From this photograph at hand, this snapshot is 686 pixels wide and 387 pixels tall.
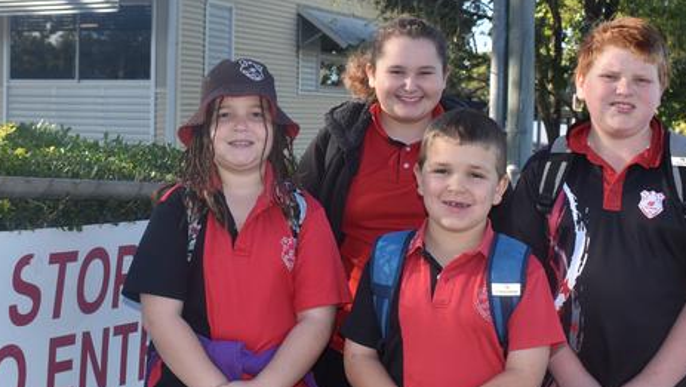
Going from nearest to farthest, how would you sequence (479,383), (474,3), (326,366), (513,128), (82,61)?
(479,383), (326,366), (513,128), (474,3), (82,61)

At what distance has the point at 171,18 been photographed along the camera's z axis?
53.3 ft

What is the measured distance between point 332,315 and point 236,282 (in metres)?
0.29

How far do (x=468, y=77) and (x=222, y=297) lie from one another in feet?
35.5

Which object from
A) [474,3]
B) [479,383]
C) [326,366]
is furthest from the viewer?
[474,3]

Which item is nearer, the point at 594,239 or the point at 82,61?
the point at 594,239

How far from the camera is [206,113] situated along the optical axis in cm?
273

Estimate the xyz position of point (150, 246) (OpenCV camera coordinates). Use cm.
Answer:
(-50, 14, 254)

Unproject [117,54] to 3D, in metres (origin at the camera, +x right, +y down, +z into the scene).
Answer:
(-4.12, -2.55, 17.63)

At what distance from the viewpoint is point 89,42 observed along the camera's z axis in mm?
17984

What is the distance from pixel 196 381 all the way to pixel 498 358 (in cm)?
78

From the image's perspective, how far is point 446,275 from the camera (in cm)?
259

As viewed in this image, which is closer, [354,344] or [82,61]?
[354,344]

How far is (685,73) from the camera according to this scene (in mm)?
12622

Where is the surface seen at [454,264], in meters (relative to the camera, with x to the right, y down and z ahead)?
(0.29, 0.19, 2.59)

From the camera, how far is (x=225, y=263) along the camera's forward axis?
2.59 m

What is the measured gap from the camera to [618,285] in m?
2.73

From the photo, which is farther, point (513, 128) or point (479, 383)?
point (513, 128)

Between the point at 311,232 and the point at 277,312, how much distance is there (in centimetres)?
24

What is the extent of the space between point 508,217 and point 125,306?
125 cm

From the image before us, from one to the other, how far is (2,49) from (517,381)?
18.2 m

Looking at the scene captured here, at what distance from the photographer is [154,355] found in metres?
2.71

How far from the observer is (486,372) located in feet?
8.31
